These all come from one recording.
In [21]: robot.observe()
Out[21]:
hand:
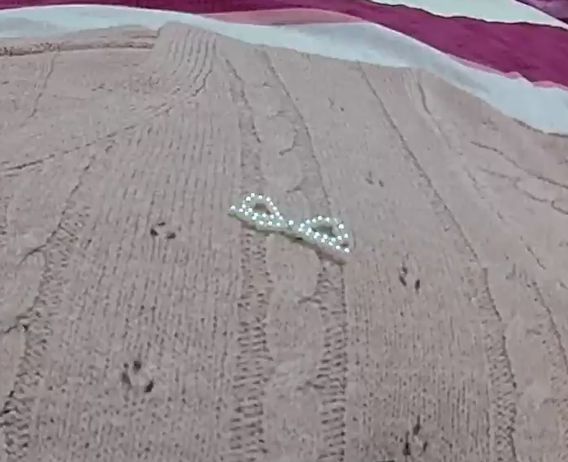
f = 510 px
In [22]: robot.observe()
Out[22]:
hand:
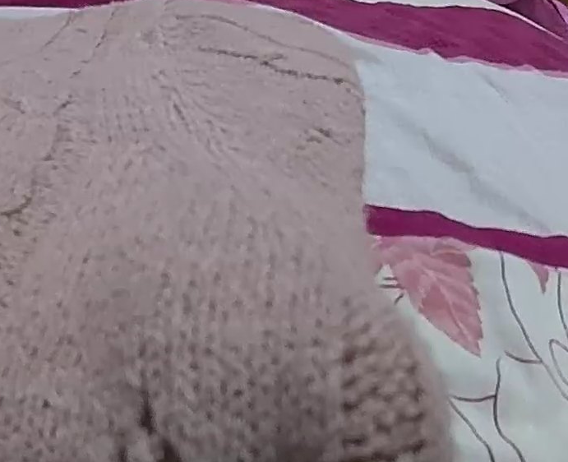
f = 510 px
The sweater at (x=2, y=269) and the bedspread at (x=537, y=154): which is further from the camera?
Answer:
The bedspread
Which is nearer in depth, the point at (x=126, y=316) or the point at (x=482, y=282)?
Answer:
The point at (x=126, y=316)
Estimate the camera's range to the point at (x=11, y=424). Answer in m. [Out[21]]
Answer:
0.083 metres
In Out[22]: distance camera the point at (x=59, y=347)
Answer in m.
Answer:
0.057 metres
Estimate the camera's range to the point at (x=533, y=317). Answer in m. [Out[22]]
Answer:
0.150 metres
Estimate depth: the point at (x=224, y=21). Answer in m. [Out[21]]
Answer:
0.305 metres
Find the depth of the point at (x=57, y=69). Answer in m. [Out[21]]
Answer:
0.217 metres
